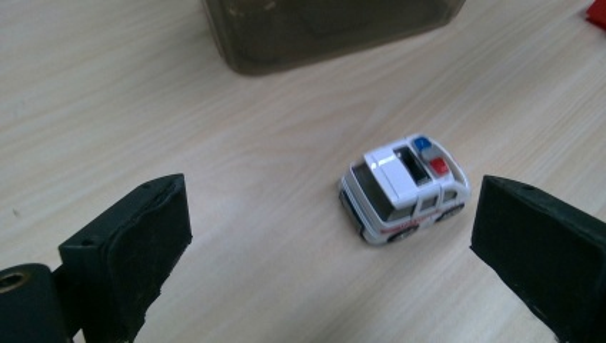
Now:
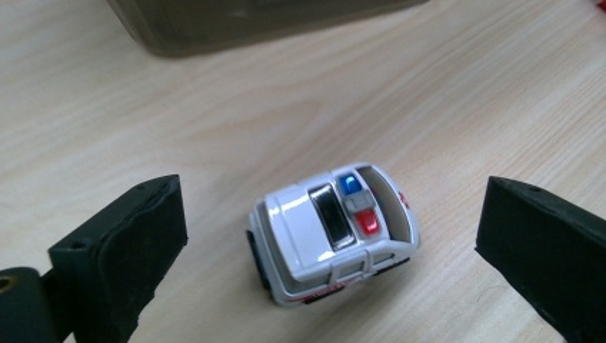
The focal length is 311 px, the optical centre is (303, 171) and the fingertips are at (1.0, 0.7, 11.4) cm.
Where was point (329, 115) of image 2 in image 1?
[383, 111]
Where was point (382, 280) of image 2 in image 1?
[440, 229]
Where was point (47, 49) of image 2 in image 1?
[159, 74]
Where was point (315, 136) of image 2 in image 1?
[374, 127]
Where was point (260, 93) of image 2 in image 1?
[328, 98]
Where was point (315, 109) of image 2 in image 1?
[371, 107]
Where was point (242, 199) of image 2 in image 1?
[327, 173]
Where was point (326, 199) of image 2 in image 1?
[407, 154]
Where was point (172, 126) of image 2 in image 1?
[264, 124]
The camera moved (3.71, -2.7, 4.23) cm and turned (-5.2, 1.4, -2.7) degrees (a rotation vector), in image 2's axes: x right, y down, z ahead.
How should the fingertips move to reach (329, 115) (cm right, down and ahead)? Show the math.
Match in image 1: (383, 111)
Lens distortion: small
With the camera's turn undone = (383, 111) rotated by (5.2, -1.4, 2.7) degrees = (380, 85)
Parallax in x = 380 − 329 = 51 px
Pixels from centre = 380 − 303 = 77 px
Depth = (focal length × move right − pixels from centre × move ahead) ÷ parallax = (311 × 3.71 − 77 × 4.23) ÷ 51 = (1153.81 − 325.71) ÷ 51 = 828.1 ÷ 51 = 16.2 cm
Right of the camera = (x − centre x) × depth ÷ focal length = (329 − 303) × 16.2 ÷ 311 = 1.4 cm
Down from the camera = (y − centre y) × depth ÷ focal length = (115 − 171) × 16.2 ÷ 311 = -2.9 cm
From the fingertips = (right, down, depth) − fingertips = (1.4, -2.9, 16.2) − (1.0, 0.7, 11.4) = (0.4, -3.6, 4.8) cm
Would closing now pinch that exact spot? no
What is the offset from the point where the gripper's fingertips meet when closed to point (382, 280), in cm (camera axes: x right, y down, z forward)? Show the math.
Match in image 1: (440, 229)
Lens distortion: small
With the camera's turn undone = (440, 229) rotated by (5.2, -1.4, 2.7) degrees = (427, 206)
Parallax in y = 206 − 280 = -74 px
Pixels from centre = 206 − 171 = 35 px
Depth = (focal length × move down − pixels from centre × move ahead) ÷ parallax = (311 × (-2.7) − 35 × 4.23) ÷ (-74) = (-839.7 − 148.05) ÷ (-74) = -987.75 ÷ (-74) = 13.3 cm
Right of the camera = (x − centre x) × depth ÷ focal length = (382 − 303) × 13.3 ÷ 311 = 3.4 cm
Down from the camera = (y − centre y) × depth ÷ focal length = (280 − 171) × 13.3 ÷ 311 = 4.7 cm
From the fingertips = (right, down, depth) − fingertips = (3.4, 4.7, 13.3) − (1.0, 0.7, 11.4) = (2.4, 4.0, 1.9) cm
Would closing now pinch that exact spot? no
